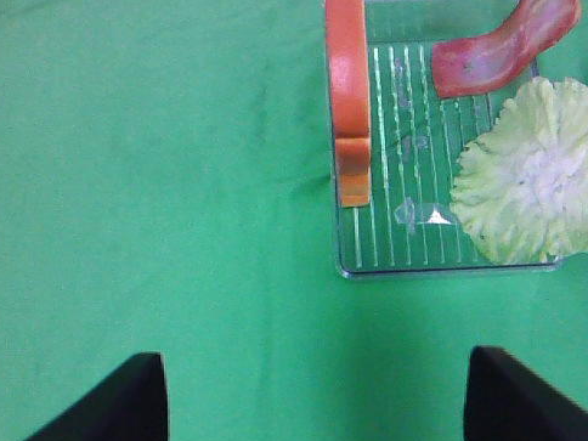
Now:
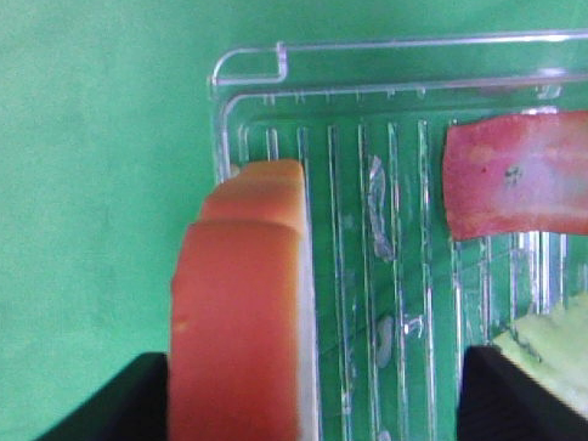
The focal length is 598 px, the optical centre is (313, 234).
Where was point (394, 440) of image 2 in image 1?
[413, 202]
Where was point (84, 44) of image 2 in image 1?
[262, 14]
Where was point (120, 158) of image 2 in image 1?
[274, 60]
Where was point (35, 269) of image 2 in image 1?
[231, 109]
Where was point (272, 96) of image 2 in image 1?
hidden
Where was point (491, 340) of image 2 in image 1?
[465, 151]
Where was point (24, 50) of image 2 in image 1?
[236, 16]
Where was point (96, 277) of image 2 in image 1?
[259, 114]
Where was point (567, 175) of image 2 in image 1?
[494, 61]
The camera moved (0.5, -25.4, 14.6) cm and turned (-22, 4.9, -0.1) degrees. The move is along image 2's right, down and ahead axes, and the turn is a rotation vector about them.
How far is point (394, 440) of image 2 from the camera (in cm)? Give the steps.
Same point in image 1: (413, 202)
Lens distortion: small
Without the rotation = (413, 202) rotated by (22, -4.9, 0.1) degrees = (368, -44)
Parallax in y = -44 - 440 = -484 px
Pixels from centre = -44 - 234 = -278 px
Depth = (focal length * move down - pixels from centre * move ahead) / parallax = (598 * (-25.4) - (-278) * 14.6) / (-484) = (-15189.2 - (-4058.8)) / (-484) = -11130.4 / (-484) = 23.0 cm
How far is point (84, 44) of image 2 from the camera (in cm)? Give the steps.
Same point in image 1: (262, 14)
Lens distortion: small
Without the rotation = (262, 14) rotated by (22, -4.9, 0.1) degrees = (189, -314)
Parallax in y = -314 - 44 = -358 px
Pixels from centre = -314 - 234 = -548 px
Depth = (focal length * move down - pixels from centre * move ahead) / parallax = (598 * (-25.4) - (-548) * 14.6) / (-358) = (-15189.2 - (-8000.8)) / (-358) = -7188.4 / (-358) = 20.1 cm
